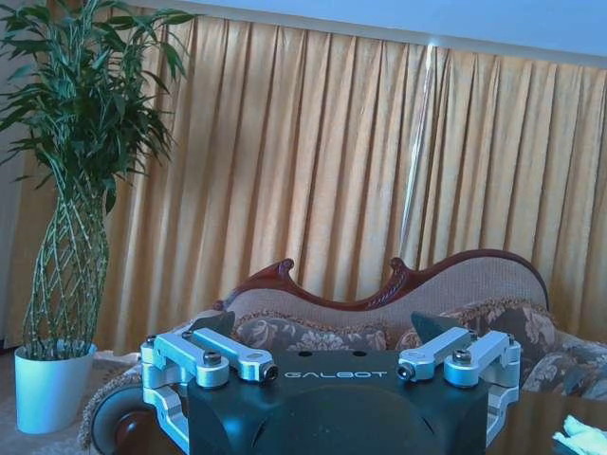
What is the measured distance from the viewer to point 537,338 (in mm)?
1613

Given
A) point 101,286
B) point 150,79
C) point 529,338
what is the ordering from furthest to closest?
point 150,79, point 101,286, point 529,338

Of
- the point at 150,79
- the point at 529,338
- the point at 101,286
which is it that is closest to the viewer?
the point at 529,338

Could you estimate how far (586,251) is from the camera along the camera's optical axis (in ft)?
8.089

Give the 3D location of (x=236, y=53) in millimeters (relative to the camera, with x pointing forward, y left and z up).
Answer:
(2447, 446, 1175)

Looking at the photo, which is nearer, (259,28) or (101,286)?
(101,286)

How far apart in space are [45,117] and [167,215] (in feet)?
3.054

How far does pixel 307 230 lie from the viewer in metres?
2.467

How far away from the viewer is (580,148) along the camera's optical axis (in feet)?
8.194

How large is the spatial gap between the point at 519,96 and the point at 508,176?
0.546 m

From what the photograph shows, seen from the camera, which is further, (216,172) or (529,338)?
(216,172)

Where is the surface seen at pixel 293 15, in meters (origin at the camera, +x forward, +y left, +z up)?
(2.284, 0.067, 1.332)

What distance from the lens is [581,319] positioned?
2.479 m

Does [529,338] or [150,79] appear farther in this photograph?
[150,79]

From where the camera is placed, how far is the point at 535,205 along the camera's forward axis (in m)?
2.483

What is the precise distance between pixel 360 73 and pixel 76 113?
1.689 meters

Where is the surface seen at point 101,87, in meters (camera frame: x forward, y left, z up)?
(1.667, 0.914, 0.649)

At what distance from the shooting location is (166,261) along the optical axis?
2.450 m

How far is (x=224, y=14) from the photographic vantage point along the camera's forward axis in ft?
7.827

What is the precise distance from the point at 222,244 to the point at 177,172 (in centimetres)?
55.6

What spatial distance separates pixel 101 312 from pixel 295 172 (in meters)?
1.555

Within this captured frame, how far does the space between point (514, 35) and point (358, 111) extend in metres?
0.973

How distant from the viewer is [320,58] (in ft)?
8.040
